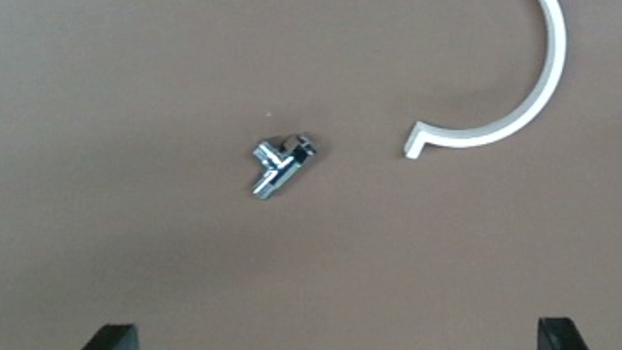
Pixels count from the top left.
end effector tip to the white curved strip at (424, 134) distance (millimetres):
375
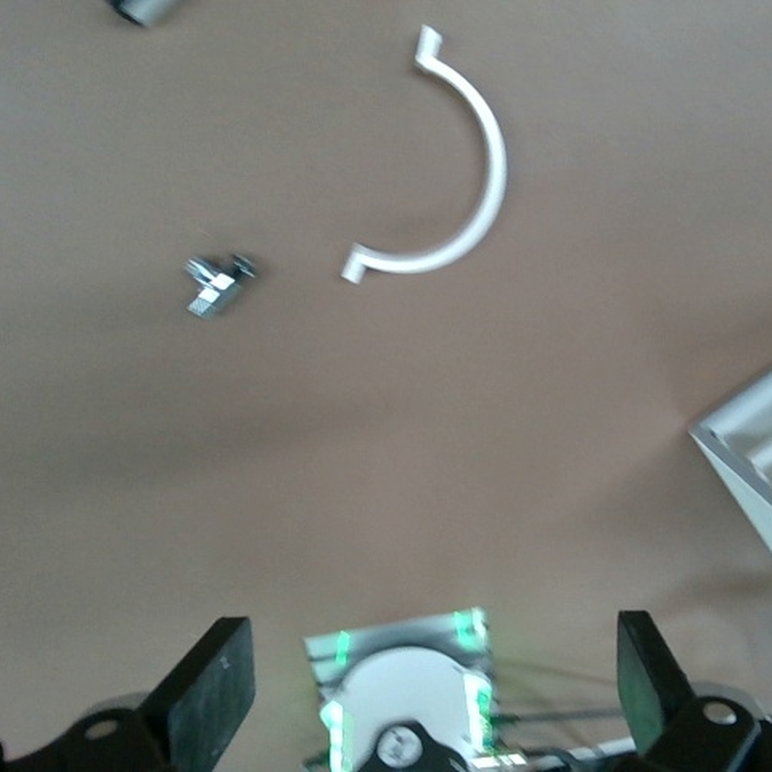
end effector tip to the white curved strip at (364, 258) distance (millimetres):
385
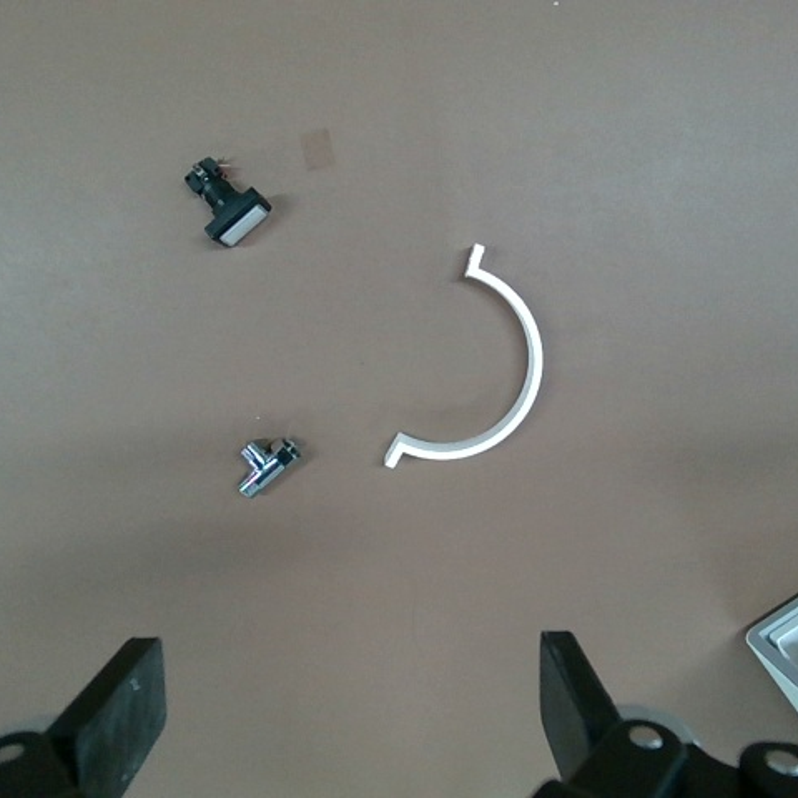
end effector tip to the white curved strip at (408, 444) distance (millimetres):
375
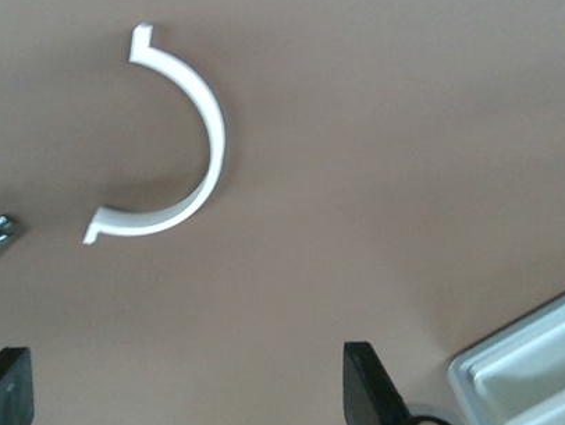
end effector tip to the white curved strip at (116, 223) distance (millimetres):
314
